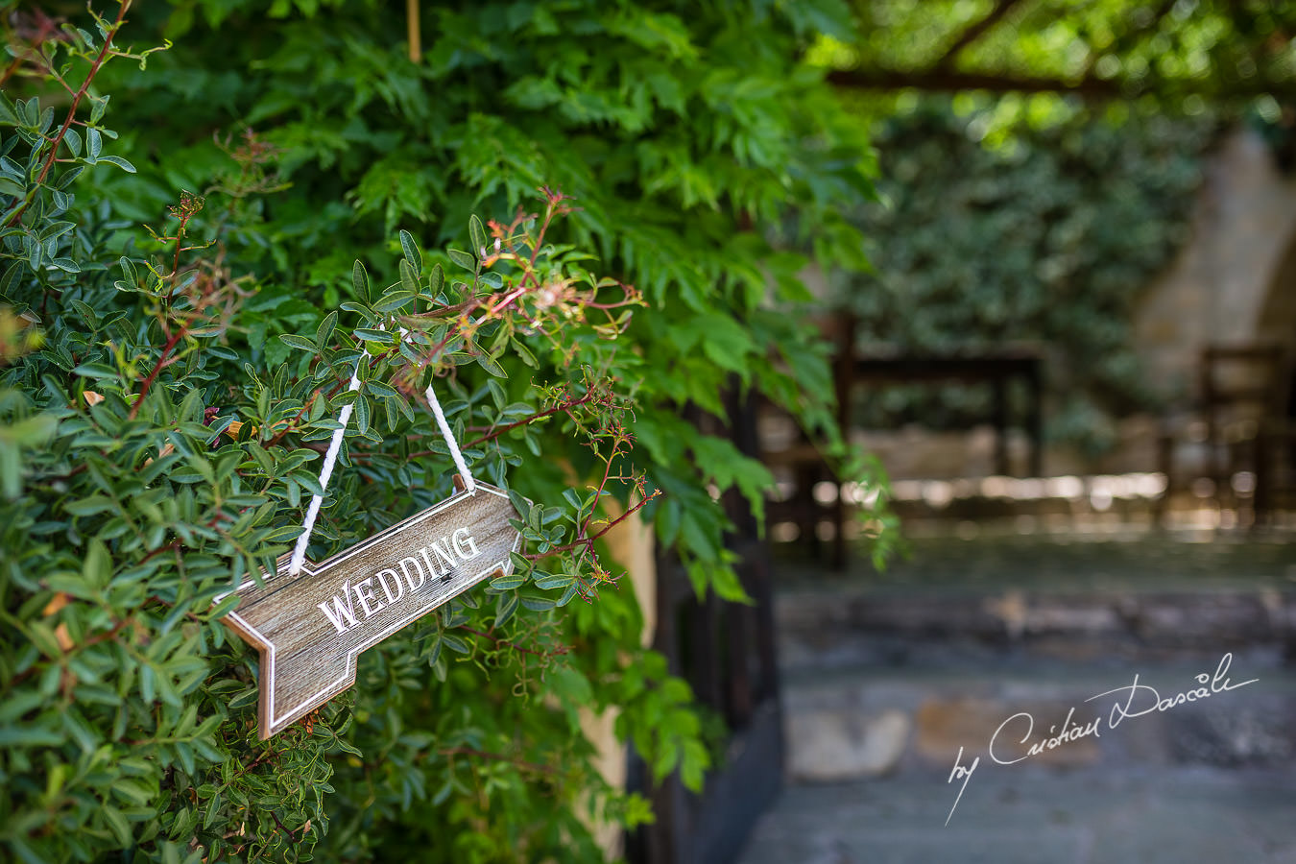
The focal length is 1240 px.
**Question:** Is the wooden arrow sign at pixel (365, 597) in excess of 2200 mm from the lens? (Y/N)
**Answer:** N

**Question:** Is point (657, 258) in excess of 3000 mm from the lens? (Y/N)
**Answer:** N

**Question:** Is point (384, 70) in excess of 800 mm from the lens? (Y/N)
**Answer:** Y

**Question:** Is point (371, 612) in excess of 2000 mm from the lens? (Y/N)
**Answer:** N

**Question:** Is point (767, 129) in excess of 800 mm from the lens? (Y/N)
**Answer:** Y

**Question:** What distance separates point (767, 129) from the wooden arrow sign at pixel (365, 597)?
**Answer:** Approximately 78.3 cm

